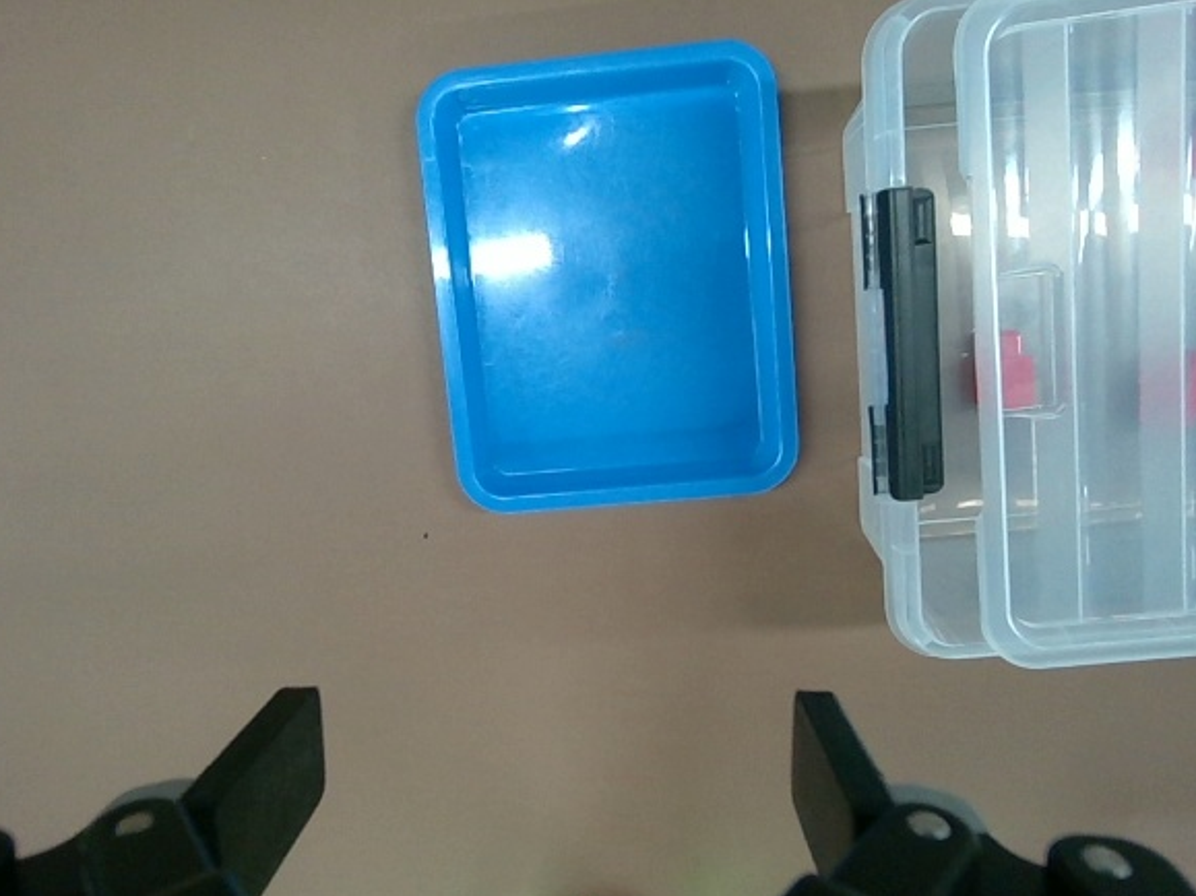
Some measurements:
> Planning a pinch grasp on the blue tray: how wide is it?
Approximately 0.265 metres.
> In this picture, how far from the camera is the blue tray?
Estimated at 0.616 metres.
